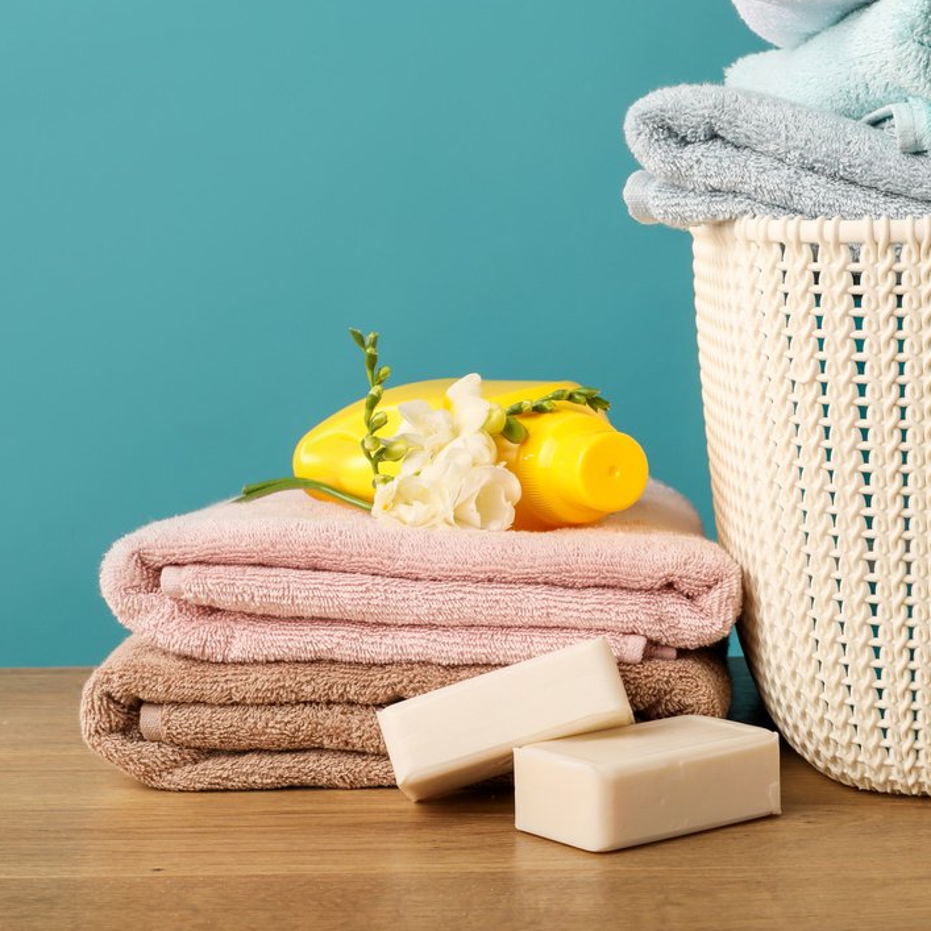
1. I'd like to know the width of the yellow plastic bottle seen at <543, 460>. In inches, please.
It measures about 2.1 in.
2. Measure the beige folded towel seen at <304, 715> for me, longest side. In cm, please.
It measures roughly 22.7 cm.
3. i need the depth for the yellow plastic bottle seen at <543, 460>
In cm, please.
Somewhere near 89.7 cm.
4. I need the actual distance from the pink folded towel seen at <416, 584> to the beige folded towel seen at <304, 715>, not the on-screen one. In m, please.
I get 0.061 m.
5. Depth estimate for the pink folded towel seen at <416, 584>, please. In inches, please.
Maybe 33.9 in.
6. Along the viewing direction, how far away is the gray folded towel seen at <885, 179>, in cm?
Roughly 82.3 cm.
